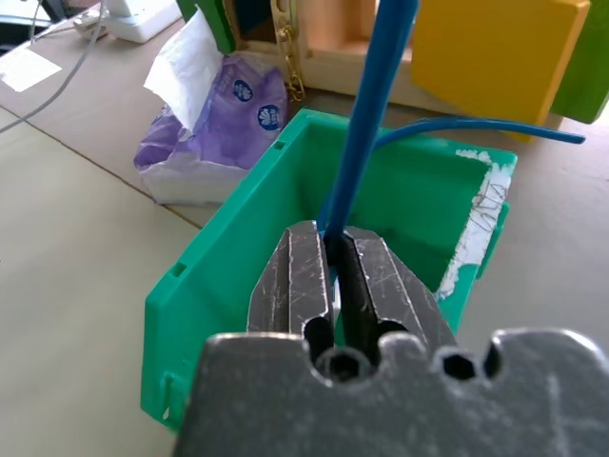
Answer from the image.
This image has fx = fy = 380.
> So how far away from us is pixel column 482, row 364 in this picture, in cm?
approximately 5 cm
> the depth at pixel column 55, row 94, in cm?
approximately 46 cm
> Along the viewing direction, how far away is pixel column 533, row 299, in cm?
approximately 21 cm
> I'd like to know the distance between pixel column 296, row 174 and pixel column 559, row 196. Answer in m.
approximately 0.18 m
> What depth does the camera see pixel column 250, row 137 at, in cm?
approximately 27 cm
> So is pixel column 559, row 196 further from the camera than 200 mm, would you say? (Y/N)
Y
